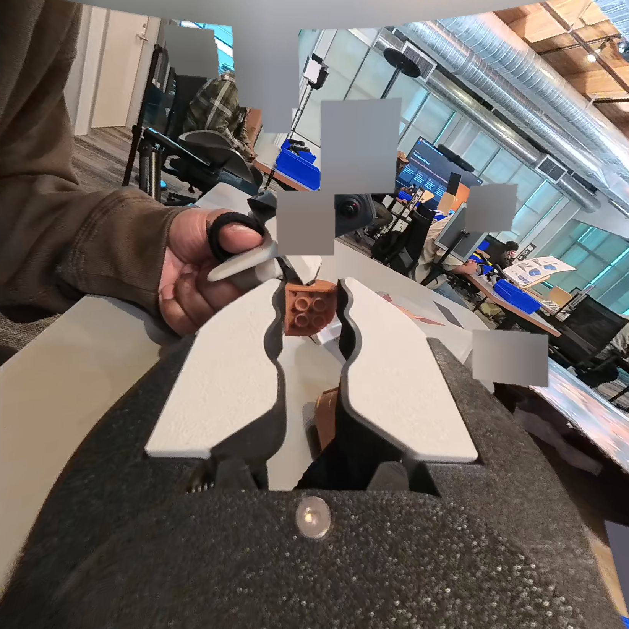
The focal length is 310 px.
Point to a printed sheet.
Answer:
(601, 436)

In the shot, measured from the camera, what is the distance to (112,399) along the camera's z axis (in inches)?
7.37

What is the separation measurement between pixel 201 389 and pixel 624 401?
20.616ft

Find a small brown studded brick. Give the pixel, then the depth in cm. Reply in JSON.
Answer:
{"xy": [306, 312], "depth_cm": 14.3}

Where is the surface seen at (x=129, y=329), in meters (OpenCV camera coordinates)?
(-0.140, 0.011, 0.232)

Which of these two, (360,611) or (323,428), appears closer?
(360,611)

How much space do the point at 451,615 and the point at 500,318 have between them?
5.723 metres

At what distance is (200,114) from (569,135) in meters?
5.348

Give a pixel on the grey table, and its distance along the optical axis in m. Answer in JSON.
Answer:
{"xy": [25, 393], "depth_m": 0.166}

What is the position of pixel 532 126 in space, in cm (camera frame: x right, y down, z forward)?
(331.7, -286.2, 459.4)

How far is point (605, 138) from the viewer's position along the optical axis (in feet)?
13.725

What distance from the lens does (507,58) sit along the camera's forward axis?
3.698m

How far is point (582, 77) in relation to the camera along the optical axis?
3.872 meters

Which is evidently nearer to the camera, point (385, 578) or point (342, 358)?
point (385, 578)

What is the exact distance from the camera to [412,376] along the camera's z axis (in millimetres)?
82

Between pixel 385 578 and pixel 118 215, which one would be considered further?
pixel 118 215

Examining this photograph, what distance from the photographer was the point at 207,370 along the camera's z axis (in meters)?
0.082

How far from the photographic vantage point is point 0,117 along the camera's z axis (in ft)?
0.669

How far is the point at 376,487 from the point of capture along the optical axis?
0.192 feet

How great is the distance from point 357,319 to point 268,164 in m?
1.859
